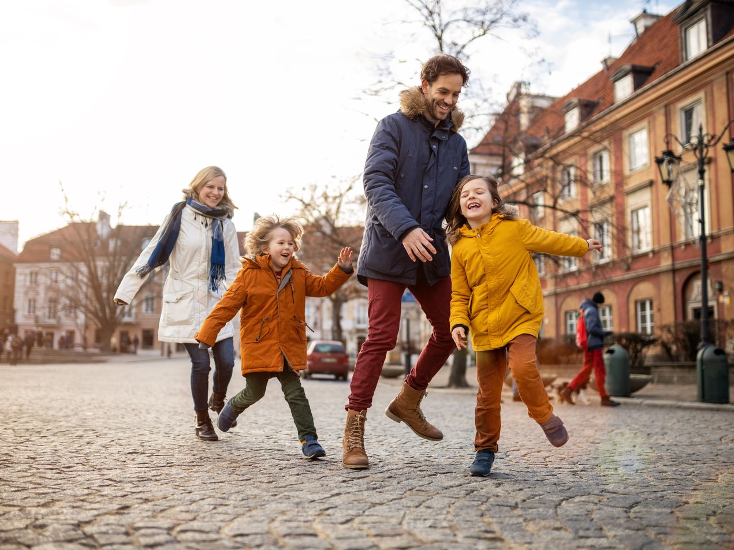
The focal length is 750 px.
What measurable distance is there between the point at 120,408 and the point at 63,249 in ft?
134

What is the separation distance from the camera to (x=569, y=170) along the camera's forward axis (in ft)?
64.3

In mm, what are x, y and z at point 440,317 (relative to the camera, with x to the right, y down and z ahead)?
(452, 259, 4624)

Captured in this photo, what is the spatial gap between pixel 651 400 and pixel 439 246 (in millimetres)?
8647

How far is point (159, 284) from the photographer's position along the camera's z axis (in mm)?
70960

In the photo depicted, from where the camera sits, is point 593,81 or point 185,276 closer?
point 185,276

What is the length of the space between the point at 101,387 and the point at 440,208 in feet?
40.2

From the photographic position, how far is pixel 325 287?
5071 mm

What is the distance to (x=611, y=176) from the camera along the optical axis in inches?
1228

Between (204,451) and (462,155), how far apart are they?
8.53 ft

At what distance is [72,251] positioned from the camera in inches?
1866

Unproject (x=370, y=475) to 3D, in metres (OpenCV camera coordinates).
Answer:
(0.02, 1.07, 4.01)

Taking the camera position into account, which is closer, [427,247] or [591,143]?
[427,247]

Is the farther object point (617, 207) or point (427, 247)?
point (617, 207)

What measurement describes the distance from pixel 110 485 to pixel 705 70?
90.6 ft

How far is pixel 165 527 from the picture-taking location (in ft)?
9.19

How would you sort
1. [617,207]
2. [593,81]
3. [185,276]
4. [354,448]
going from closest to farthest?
[354,448], [185,276], [617,207], [593,81]

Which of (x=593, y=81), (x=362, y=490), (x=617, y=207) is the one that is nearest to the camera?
(x=362, y=490)

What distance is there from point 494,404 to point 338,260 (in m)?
1.47

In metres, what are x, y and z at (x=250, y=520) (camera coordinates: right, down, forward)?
(-0.45, 0.95, 2.92)

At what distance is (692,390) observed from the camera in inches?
634

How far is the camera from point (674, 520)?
10.1 ft

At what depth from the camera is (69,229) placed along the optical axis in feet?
242
